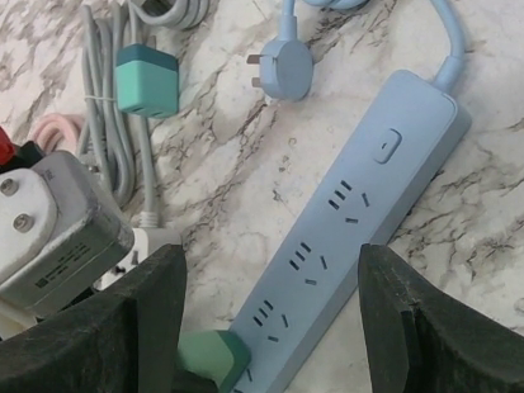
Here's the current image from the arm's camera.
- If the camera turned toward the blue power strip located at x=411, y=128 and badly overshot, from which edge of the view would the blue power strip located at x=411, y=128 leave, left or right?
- left
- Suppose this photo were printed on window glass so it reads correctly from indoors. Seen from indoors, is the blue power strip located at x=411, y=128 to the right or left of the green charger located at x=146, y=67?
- right
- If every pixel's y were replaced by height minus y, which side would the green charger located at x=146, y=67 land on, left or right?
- left
